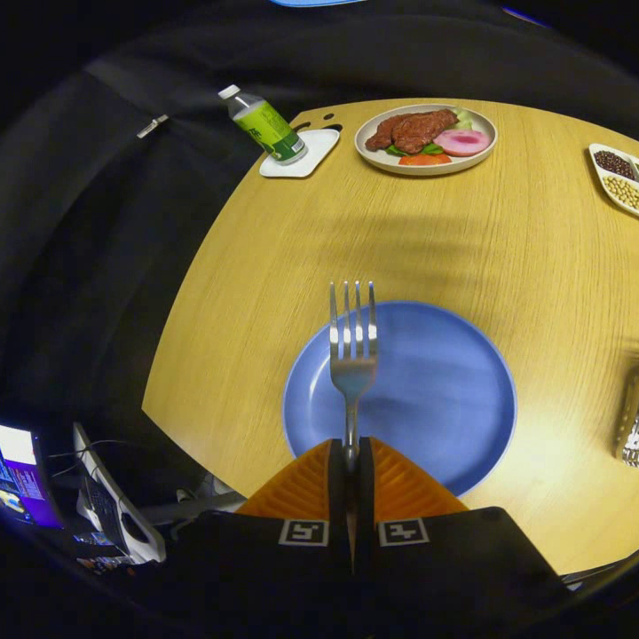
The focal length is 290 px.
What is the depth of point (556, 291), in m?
0.236
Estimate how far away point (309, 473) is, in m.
0.106
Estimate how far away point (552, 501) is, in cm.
18.0
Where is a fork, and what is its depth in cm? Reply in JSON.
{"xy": [352, 365], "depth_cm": 16.4}
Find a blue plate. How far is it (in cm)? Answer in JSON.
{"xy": [439, 400], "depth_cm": 25.1}
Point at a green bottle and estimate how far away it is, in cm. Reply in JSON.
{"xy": [294, 149], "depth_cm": 40.9}
